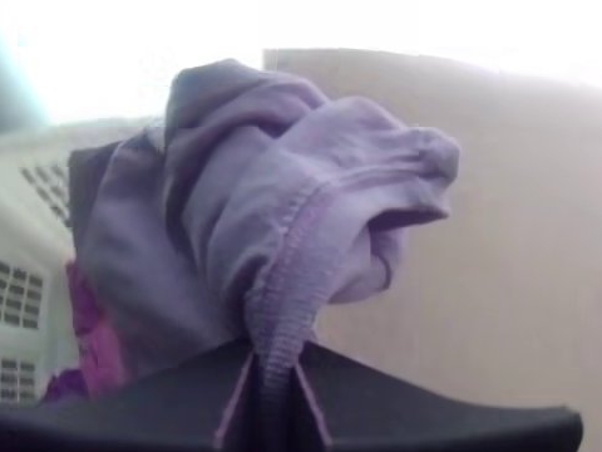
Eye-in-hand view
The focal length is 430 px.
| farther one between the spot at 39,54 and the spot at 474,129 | spot at 39,54 |
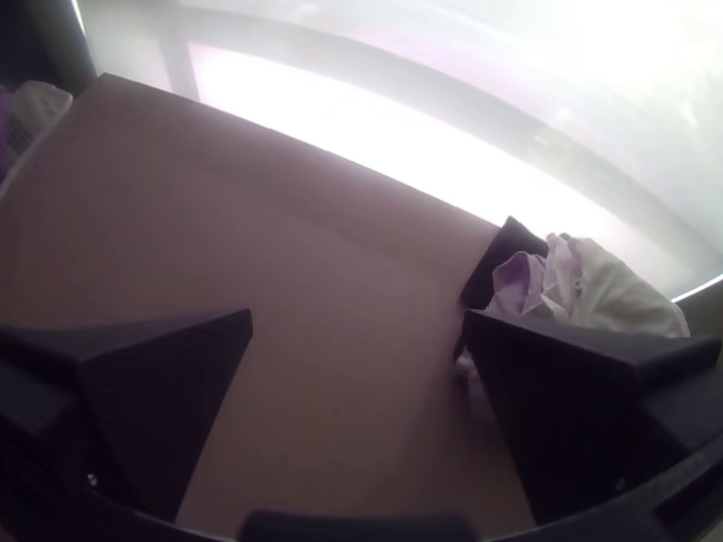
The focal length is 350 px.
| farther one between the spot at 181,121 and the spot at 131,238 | spot at 181,121 |
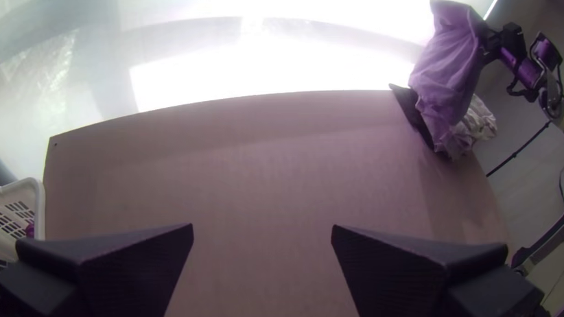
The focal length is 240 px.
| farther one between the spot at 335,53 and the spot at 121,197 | spot at 335,53 |
